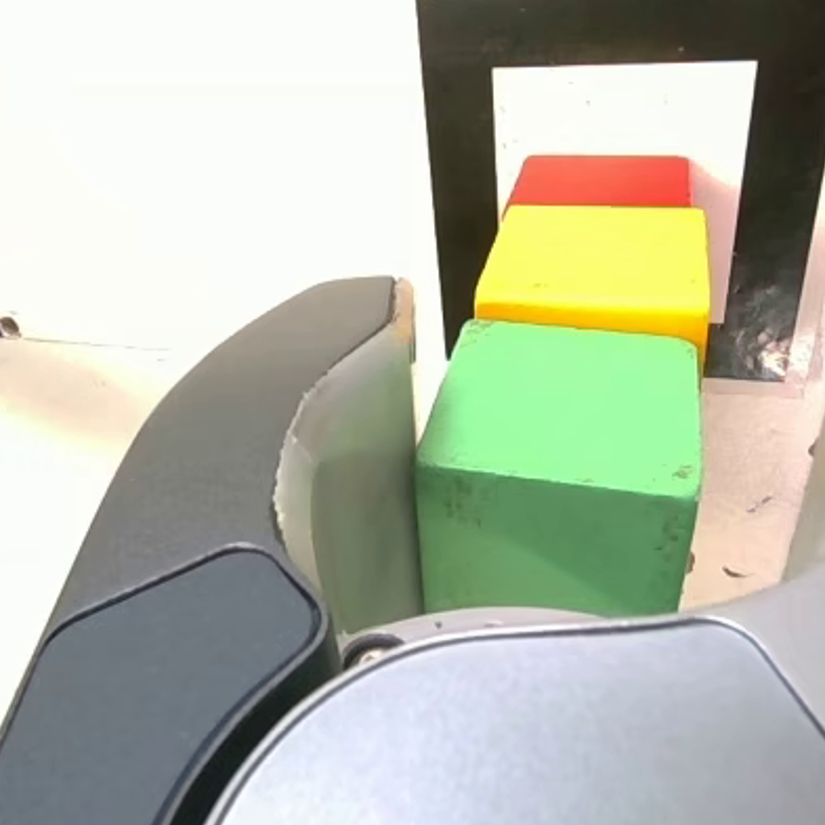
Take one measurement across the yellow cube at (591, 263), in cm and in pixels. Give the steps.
Real span ≈ 4.2 cm
Edges: (494, 244), (708, 288)
Span in pixels = √((708 − 494)² + (288 − 244)²) = 218 px
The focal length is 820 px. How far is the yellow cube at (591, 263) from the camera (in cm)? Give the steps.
Distance from the camera = focal length × real span ÷ span in pixels = 820 × 4.2 ÷ 218 = 15.8 cm
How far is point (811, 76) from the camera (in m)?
0.185
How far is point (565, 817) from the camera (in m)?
0.050
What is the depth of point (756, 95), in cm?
19.0
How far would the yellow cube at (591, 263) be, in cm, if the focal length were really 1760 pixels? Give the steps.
Distance from the camera = focal length × real span ÷ span in pixels = 1760 × 4.2 ÷ 218 = 33.9 cm
